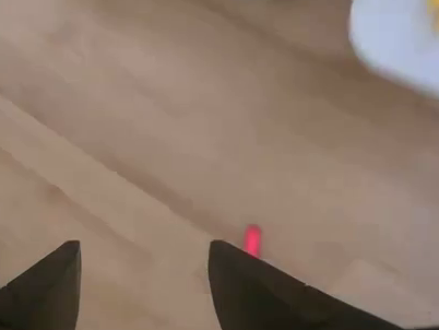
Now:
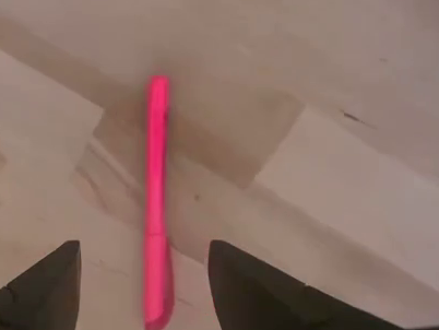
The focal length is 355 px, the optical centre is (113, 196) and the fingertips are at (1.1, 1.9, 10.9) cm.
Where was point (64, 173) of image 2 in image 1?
[187, 274]
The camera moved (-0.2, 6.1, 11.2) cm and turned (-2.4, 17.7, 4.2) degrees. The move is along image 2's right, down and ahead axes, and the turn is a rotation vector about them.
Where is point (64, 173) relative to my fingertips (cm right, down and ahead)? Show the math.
Match in image 1: (187, 274)
Lens distortion: small
Without the rotation = (187, 274) rotated by (2.4, -17.7, -4.2) degrees = (81, 256)
Shift in y = 256 - 173 = 83 px
Pixels from centre = 256 - 196 = 60 px
Depth = (focal length · move down - pixels from centre · move ahead) / shift = (355 · 6.1 - 60 · 11.2) / 83 = (2165.5 - 672) / 83 = 1493.5 / 83 = 18.0 cm
Right of the camera = (x - centre x) · depth / focal length = (64 - 113) · 18.0 / 355 = -2.5 cm
Down from the camera = (y - centre y) · depth / focal length = (173 - 196) · 18.0 / 355 = -1.2 cm
Offset = (right, down, depth) - fingertips = (-2.5, -1.2, 18.0) - (1.1, 1.9, 10.9) = (-3.6, -3.1, 7.1) cm
Between the fingers? no
